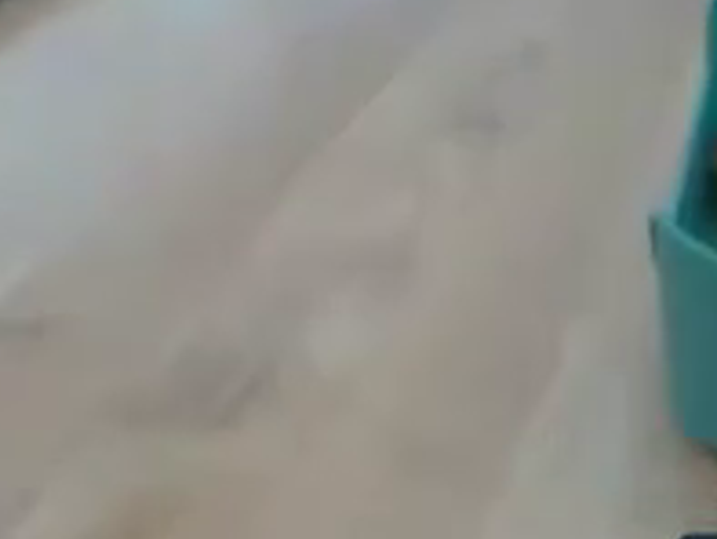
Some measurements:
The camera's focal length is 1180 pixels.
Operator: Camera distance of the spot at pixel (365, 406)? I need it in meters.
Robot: about 0.278 m
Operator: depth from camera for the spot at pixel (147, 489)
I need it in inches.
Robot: about 10.4 in
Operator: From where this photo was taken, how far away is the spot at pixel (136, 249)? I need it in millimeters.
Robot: about 340 mm
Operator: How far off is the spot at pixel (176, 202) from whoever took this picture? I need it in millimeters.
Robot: about 358 mm
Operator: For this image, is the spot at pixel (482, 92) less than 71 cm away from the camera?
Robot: yes
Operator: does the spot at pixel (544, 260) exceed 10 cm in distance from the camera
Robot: yes
